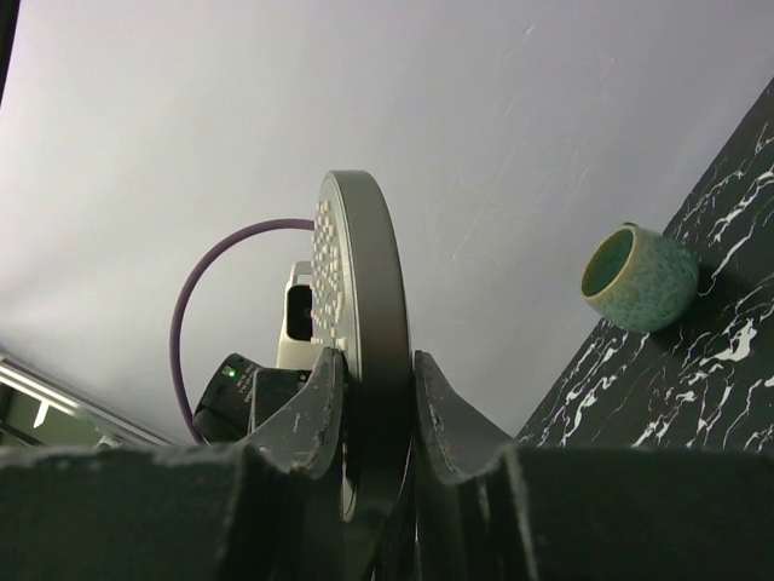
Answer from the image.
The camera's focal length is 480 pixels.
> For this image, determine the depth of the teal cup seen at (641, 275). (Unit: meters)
approximately 0.465 m
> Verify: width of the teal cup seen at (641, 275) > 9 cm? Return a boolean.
true
